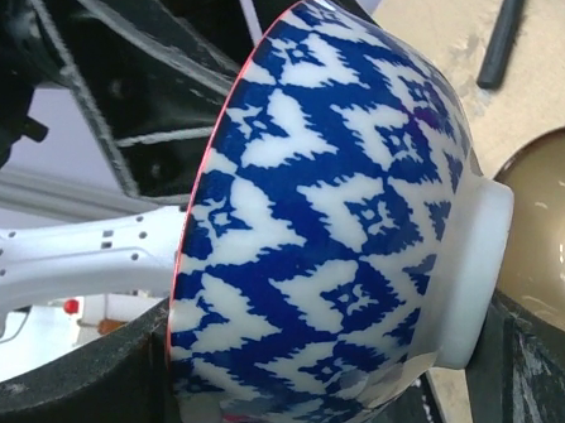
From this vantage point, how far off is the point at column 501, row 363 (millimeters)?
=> I'd say 100 mm.
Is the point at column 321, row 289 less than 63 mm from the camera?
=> no
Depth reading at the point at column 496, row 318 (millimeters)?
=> Depth: 107 mm.
